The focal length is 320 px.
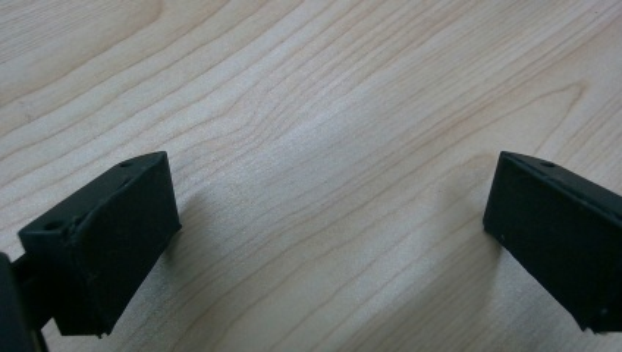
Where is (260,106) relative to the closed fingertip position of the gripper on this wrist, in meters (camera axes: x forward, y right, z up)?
(0.003, -0.022, 0.020)

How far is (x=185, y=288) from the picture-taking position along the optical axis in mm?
90

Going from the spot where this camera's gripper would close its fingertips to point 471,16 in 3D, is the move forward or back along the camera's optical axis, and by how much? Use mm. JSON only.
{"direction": "forward", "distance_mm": 18}

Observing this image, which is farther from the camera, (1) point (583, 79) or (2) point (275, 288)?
(1) point (583, 79)

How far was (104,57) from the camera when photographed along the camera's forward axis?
11.8cm

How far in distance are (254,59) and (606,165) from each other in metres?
0.125

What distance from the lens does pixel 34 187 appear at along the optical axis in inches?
3.93

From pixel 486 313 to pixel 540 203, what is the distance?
0.128 feet

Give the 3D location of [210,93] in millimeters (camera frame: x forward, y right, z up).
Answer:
(112, -36, 29)

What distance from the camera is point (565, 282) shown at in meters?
0.063

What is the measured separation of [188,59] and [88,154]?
48mm

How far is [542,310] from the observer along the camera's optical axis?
88 mm

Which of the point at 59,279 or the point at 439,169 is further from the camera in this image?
the point at 439,169

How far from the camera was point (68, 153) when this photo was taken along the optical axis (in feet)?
0.341

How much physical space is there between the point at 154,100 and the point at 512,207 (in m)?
0.114

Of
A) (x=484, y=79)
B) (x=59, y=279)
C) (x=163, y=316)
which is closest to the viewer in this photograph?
(x=59, y=279)

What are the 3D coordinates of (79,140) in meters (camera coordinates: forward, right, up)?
(0.106, -0.077, 0.012)

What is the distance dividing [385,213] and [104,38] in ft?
0.401

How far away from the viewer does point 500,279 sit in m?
0.091

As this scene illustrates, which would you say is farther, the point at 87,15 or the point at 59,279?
the point at 87,15

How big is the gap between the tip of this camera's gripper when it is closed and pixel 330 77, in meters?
0.032

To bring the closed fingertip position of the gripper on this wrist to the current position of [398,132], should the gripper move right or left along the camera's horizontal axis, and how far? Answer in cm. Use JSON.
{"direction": "right", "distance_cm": 2.5}

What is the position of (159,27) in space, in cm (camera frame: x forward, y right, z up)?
(12.3, -5.9, 5.8)

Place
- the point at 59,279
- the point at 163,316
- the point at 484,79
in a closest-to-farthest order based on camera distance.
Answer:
the point at 59,279, the point at 163,316, the point at 484,79

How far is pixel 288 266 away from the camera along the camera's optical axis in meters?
0.092

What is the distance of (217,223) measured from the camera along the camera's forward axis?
0.317ft

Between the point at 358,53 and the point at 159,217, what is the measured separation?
8.9 centimetres
